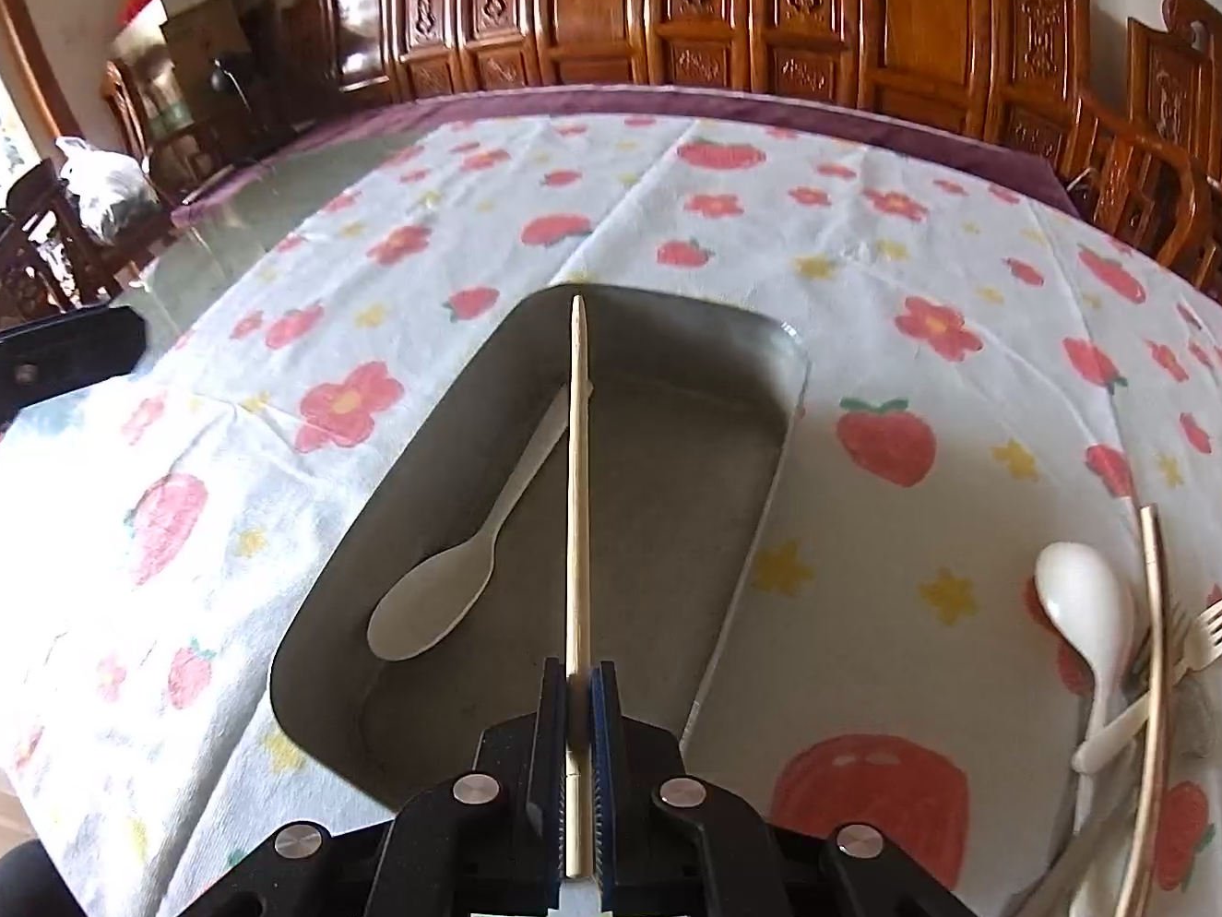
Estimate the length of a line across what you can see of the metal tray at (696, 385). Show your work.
Actual size: about 13.0 cm
Edges: (406, 448), (719, 653)
Size in pixels = sqrt((719 - 406)^2 + (653 - 448)^2) = 374 px
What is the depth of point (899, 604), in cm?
18.7
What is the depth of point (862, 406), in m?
0.237
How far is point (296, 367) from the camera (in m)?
0.319
